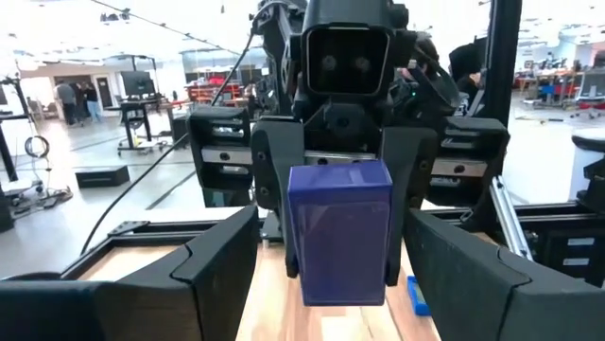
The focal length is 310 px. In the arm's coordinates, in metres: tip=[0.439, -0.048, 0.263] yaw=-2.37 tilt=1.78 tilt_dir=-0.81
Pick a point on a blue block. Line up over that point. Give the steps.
Blue block: at (338, 193)
Where the gripper would land: (332, 234)
Error right in the picture ≈ 0.002 m
Error up in the picture ≈ -0.008 m, ignoring height (the point only appears above the landing spot because of the viewpoint)
Picture right, in the arm's axes = (cos(yaw), sin(yaw)) = (cos(-2.37), sin(-2.37)) = (-0.717, -0.697)
Picture up, in the arm's axes = (-sin(yaw), cos(yaw)) = (0.697, -0.717)
Move = error right * picture right + error up * picture up = 0.002 * (-0.717, -0.697) + (-0.008) * (0.697, -0.717) = (-0.007, 0.004) m
New position = tip + move = (0.439, -0.048) + (-0.007, 0.004) = (0.432, -0.044) m
Length of the move = sqrt((-0.007)^2 + 0.004^2) = 0.008 m
Lined up before the move (within 0.02 m)? 0.008 < 0.02, so yes
